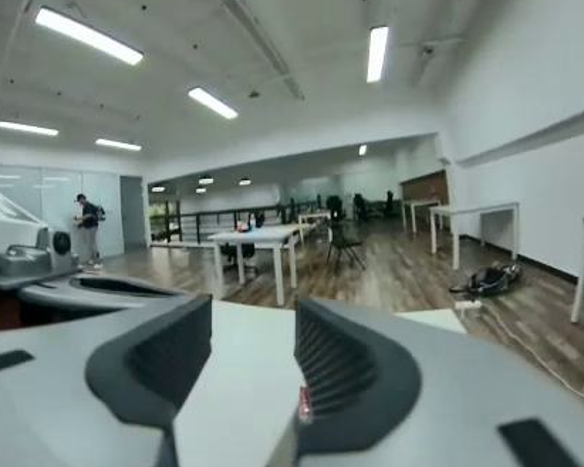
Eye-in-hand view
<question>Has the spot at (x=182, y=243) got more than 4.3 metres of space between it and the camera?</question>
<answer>Yep.</answer>
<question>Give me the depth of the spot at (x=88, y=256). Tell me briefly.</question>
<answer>3.84 metres, roughly.</answer>
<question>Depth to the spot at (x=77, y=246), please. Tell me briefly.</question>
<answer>Depth: 3.56 metres.</answer>
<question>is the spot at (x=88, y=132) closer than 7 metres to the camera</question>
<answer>Yep.</answer>
